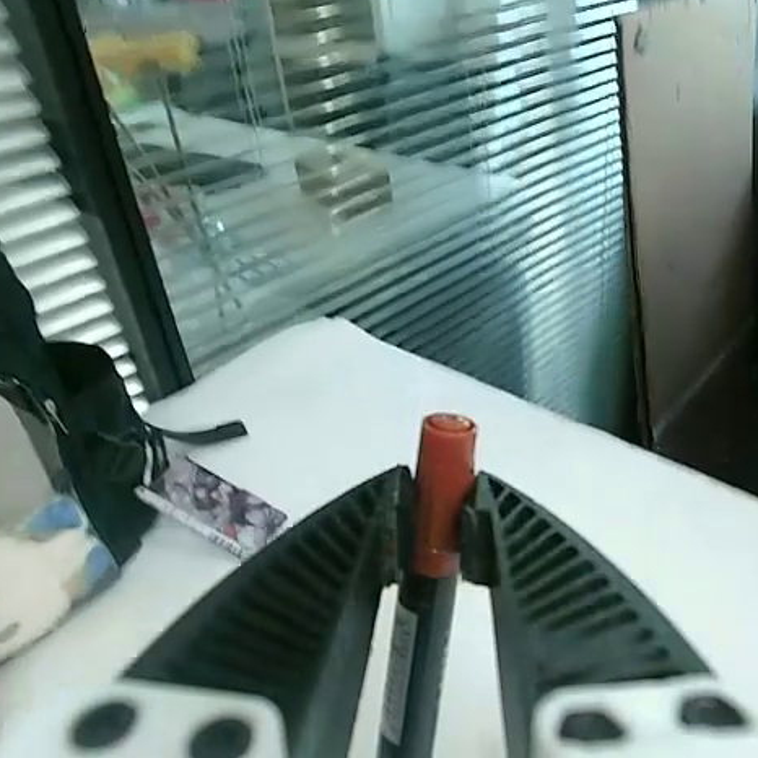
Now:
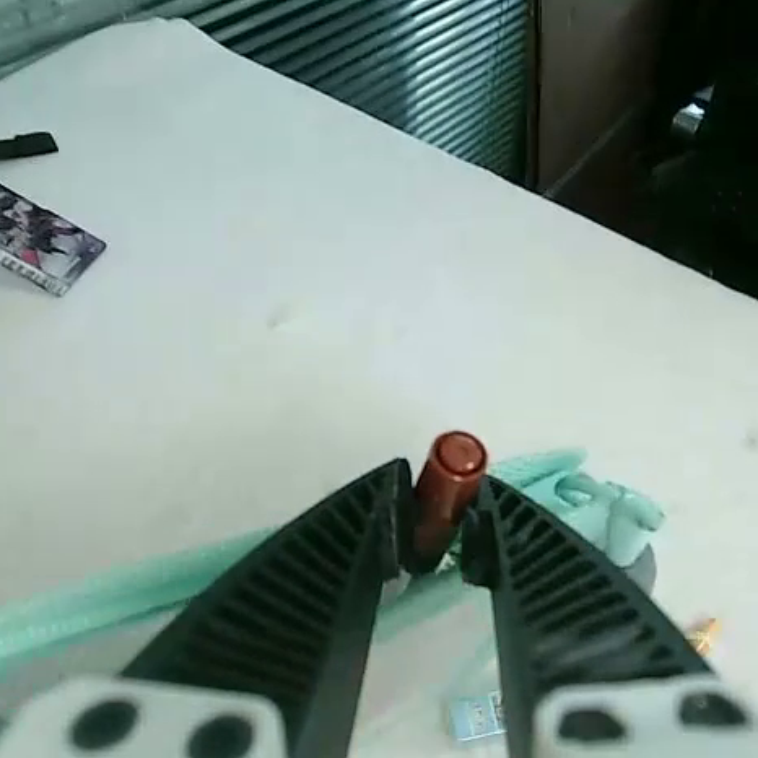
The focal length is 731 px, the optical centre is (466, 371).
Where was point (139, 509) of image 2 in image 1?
out of view
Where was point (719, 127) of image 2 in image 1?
out of view
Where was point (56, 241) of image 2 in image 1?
[249, 516]
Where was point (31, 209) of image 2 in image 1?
[231, 489]
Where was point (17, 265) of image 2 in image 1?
[220, 539]
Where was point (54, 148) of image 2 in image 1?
[244, 432]
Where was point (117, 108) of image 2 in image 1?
[294, 396]
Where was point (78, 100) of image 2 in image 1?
[264, 392]
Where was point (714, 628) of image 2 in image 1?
out of view
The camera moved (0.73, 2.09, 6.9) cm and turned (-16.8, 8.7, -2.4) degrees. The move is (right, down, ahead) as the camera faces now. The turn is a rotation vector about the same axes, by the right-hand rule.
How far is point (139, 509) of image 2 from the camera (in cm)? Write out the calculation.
Match in image 1: out of view, so can't triangulate
Estimated depth ≈ 35.1 cm
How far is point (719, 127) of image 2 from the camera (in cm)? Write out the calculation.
Match in image 1: out of view, so can't triangulate
Estimated depth ≈ 75.7 cm
